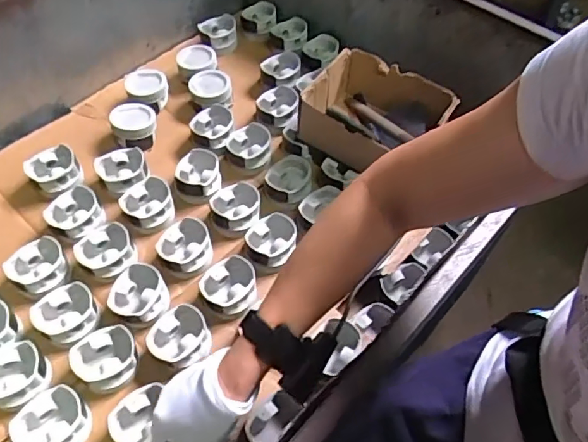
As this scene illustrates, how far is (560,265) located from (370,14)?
0.720 meters

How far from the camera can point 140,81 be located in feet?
2.995

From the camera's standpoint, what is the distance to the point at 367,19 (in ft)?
2.951

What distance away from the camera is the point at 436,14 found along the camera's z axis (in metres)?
0.807

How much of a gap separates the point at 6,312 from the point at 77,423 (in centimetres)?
18.4

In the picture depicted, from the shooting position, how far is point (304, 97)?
2.527 feet

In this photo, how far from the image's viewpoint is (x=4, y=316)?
2.198ft

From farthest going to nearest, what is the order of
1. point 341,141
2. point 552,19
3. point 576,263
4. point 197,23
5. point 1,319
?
point 552,19 → point 576,263 → point 197,23 → point 341,141 → point 1,319

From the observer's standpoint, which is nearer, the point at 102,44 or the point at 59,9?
the point at 59,9

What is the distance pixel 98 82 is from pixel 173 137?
197 mm

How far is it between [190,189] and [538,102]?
22.40 inches

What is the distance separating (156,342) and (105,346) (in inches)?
2.49

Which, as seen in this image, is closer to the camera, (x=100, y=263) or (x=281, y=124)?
(x=100, y=263)

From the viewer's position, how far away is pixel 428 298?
47.4 centimetres

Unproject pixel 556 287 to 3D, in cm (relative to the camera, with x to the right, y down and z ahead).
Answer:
(60.1, 15.2, 115.6)

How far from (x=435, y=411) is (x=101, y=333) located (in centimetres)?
41.6

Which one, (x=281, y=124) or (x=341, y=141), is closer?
(x=341, y=141)

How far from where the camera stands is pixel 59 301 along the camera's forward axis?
0.670 m

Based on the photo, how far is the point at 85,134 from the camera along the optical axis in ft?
2.999

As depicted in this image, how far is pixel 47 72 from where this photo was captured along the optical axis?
880 millimetres

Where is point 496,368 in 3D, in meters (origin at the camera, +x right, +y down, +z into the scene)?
(0.187, 0.136, 0.465)

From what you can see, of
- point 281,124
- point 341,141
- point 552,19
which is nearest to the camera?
point 341,141

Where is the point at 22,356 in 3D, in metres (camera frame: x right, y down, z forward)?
(-0.340, 0.169, 0.630)
